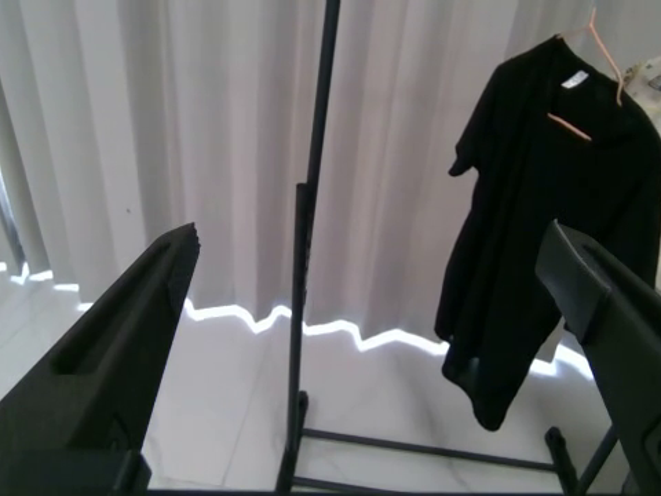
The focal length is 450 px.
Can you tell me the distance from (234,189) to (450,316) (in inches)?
33.85

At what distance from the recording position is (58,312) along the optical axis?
1.48 m

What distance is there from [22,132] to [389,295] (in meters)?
1.33

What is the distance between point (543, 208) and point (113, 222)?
1395 millimetres

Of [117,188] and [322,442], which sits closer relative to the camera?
[322,442]

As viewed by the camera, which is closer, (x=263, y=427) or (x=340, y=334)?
(x=263, y=427)

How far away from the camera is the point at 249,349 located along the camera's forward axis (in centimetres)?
144.5

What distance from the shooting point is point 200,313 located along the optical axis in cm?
154.9

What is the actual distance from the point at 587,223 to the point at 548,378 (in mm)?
992

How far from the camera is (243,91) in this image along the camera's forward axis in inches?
51.59

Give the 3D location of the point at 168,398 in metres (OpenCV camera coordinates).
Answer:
(-0.452, 0.422, 1.239)

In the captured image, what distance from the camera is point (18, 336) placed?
1.36m

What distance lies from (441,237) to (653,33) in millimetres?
784

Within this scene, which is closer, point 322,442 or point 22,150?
point 322,442

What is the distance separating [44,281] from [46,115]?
602 millimetres

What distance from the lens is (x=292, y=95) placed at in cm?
131.1

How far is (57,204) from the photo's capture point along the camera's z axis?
155.5 centimetres

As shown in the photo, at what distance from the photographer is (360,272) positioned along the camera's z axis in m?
1.59

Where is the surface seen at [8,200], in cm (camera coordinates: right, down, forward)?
(-112.9, -16.7, 155.3)

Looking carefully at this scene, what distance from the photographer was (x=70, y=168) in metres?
1.47

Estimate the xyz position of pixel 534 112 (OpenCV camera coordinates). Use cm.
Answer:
(31.1, -20.7, 67.6)
